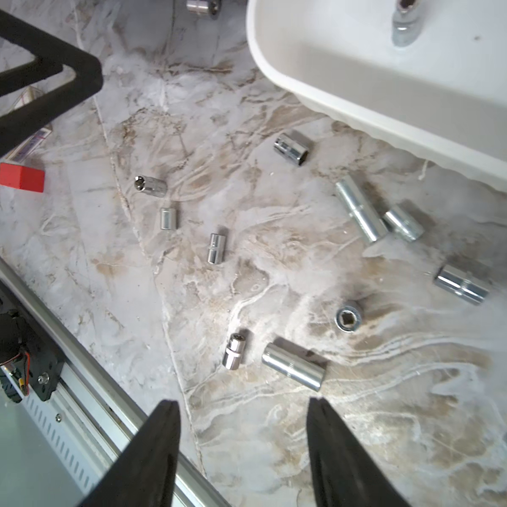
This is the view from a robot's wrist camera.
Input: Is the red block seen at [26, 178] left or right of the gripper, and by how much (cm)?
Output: Left: 29.2 cm.
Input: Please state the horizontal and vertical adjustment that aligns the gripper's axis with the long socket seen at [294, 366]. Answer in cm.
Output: Right: 3.6 cm and down: 8.1 cm.
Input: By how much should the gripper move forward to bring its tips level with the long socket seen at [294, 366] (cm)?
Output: Around 9.5 cm.
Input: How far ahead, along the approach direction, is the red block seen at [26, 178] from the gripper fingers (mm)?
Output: Around 312 mm.
